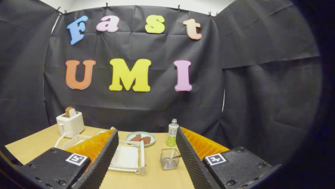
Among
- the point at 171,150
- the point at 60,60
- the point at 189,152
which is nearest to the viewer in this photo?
the point at 189,152

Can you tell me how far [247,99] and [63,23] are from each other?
6.360ft

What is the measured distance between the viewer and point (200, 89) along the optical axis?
1.041 meters

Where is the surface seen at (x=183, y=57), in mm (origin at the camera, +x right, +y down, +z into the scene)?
(147, -370, 990)

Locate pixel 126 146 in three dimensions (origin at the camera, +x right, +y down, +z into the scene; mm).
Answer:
(-226, 357, 601)

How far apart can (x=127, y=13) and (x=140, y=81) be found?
0.792m

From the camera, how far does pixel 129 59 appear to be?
2.957 feet

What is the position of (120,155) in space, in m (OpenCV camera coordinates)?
(-0.221, 0.371, 0.502)

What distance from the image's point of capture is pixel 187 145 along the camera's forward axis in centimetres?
10.5

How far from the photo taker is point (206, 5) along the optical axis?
39.01 inches

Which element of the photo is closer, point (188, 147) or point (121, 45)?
point (188, 147)

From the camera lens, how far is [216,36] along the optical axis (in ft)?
3.342

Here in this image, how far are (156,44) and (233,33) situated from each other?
742 millimetres

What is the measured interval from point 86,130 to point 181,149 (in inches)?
35.45

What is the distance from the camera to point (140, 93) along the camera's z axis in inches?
37.48

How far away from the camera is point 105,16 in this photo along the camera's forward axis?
787mm

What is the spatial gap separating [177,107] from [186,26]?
2.927ft

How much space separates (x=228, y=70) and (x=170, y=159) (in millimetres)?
958

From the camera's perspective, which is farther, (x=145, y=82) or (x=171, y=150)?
(x=145, y=82)

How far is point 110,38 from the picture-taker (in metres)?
0.839

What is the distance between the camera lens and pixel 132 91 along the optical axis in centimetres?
93.8

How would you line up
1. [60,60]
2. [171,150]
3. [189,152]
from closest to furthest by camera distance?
[189,152] → [171,150] → [60,60]

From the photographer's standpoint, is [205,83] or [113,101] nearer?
[113,101]
